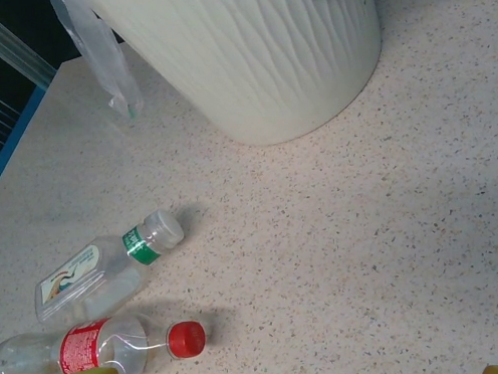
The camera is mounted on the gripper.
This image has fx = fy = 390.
For the white-capped bottle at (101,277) versus the red cap at (186,337), the bigger one in real life is the white-capped bottle.
Moving the white-capped bottle over to the red cap at (186,337) requires a horizontal shift in the frame to the right.
In this shot, the vertical image direction of the red cap at (186,337) with respect to the white-capped bottle is down.
